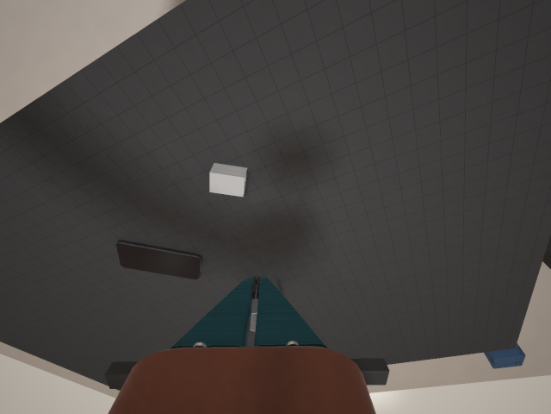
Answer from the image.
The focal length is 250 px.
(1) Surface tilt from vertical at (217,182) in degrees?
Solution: about 90°
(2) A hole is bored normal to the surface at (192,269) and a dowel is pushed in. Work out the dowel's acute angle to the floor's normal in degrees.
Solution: about 0°
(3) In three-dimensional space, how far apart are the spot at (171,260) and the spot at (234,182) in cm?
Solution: about 22 cm
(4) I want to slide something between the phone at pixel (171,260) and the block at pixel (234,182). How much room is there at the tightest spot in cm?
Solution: about 16 cm
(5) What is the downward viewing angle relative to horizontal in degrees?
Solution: about 52°
